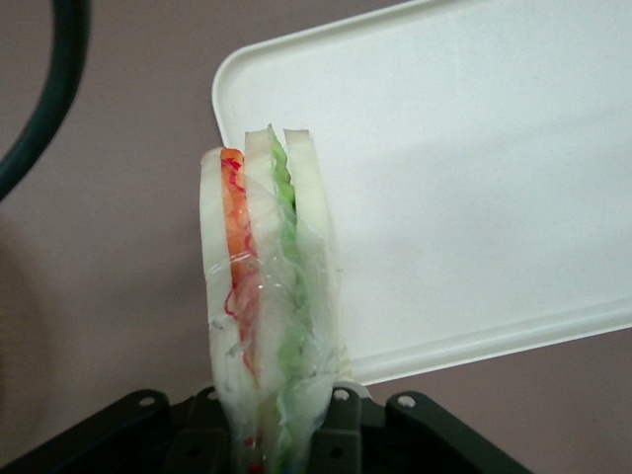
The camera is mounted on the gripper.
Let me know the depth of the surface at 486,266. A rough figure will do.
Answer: Approximately 30 cm.
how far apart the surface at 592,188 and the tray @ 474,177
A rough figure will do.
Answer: 9 cm or so.
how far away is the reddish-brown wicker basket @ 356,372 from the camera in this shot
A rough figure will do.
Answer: I can't tell, because I don't see any reddish-brown wicker basket.
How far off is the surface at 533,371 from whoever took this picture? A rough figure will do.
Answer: Depth: 31 cm.
